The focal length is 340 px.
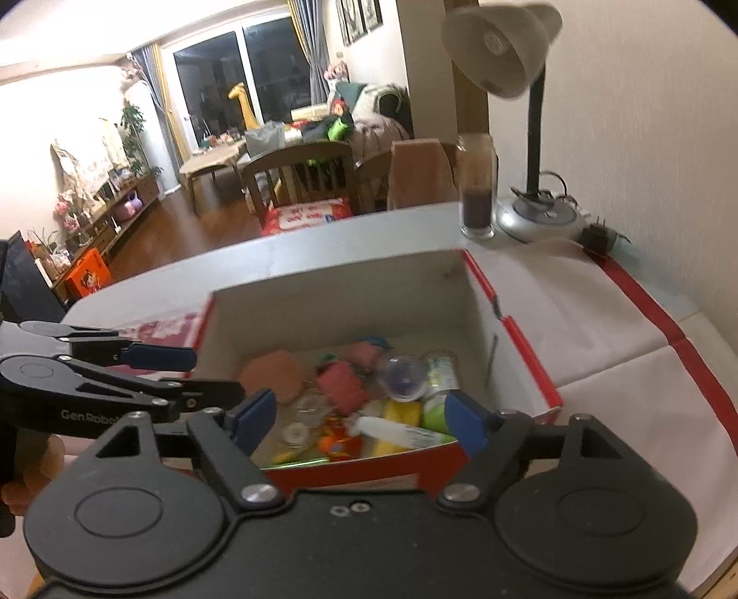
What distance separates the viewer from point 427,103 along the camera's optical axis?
5.791ft

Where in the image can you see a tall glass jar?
(477, 189)

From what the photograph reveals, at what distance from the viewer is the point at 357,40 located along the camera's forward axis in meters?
2.55

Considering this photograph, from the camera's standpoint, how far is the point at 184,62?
10.631 ft

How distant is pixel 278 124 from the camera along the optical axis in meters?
2.29

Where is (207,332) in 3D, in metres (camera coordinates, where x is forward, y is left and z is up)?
(0.311, 0.151, -0.016)

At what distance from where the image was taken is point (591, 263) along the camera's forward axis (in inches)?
17.91

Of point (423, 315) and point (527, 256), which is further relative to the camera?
point (527, 256)

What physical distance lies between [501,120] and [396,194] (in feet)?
1.42

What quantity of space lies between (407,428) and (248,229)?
2.59 meters

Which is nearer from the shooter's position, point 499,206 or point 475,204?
point 475,204

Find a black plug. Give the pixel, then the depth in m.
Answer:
(600, 239), 0.443 m

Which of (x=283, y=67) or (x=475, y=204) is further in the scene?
(x=283, y=67)

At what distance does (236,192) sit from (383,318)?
11.513ft

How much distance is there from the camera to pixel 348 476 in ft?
0.61

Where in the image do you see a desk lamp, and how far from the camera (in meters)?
[535, 138], 0.492 meters

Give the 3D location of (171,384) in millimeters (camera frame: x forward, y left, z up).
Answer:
(141, 89, -32)

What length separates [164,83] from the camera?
3259mm

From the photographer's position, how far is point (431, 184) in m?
0.98

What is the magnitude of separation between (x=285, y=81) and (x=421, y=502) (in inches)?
197.96
